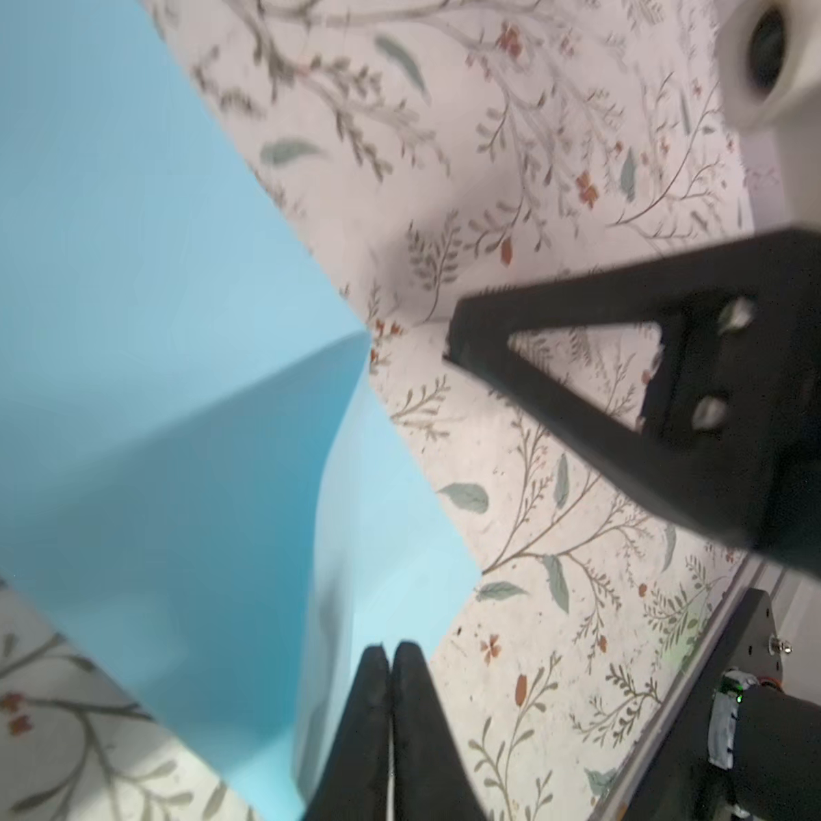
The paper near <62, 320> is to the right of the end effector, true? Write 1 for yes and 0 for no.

0

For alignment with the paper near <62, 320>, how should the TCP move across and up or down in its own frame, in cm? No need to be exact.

left 7 centimetres / up 6 centimetres

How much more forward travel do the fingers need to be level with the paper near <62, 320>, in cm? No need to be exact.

4 centimetres

